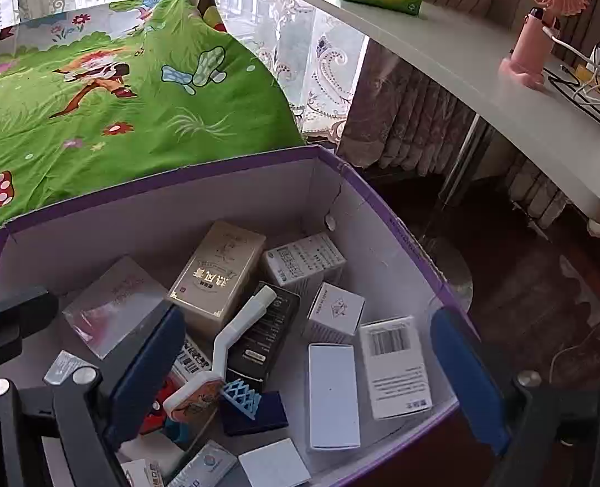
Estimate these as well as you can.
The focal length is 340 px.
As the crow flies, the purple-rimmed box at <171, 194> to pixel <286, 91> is 0.737 metres.
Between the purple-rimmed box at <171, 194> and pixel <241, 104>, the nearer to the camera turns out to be the purple-rimmed box at <171, 194>.
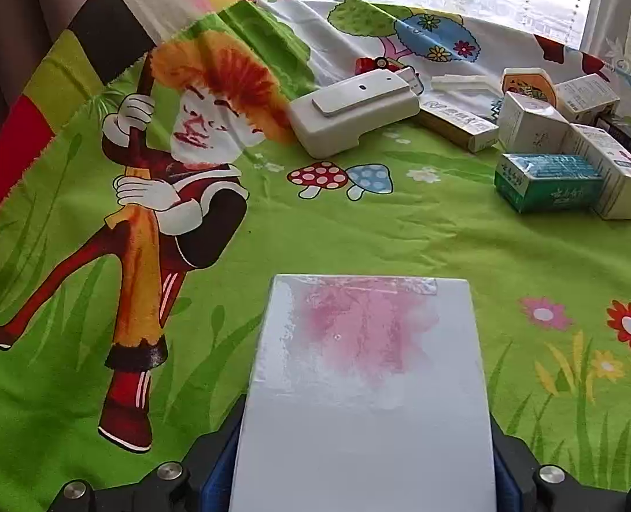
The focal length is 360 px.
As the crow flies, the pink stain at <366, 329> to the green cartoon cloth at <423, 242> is 0.087 metres.
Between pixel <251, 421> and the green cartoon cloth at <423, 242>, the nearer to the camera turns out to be pixel <251, 421>.
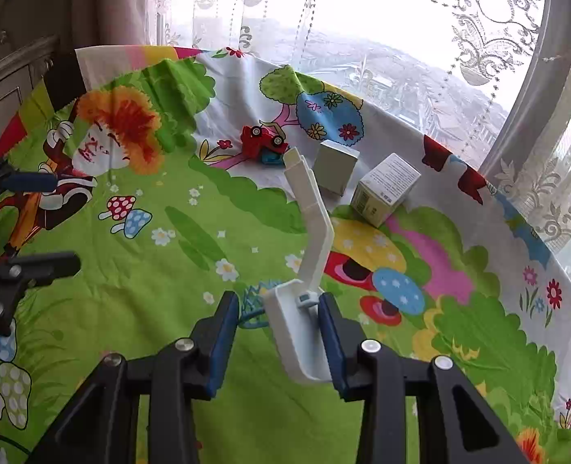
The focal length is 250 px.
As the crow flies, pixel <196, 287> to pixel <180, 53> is 0.291 metres.
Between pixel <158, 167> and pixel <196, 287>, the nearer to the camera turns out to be pixel <196, 287>.
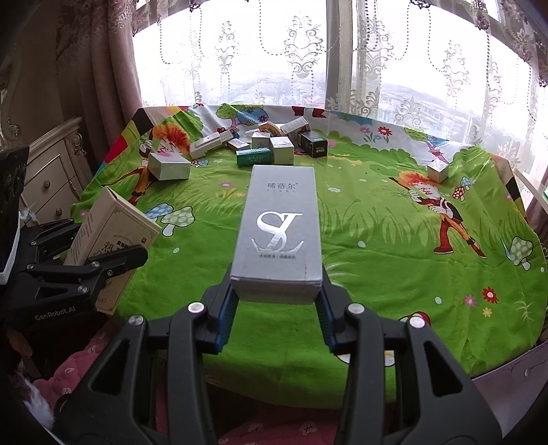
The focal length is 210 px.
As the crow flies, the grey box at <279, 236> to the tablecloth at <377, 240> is 0.198 metres.
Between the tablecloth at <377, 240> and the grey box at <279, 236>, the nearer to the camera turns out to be the grey box.
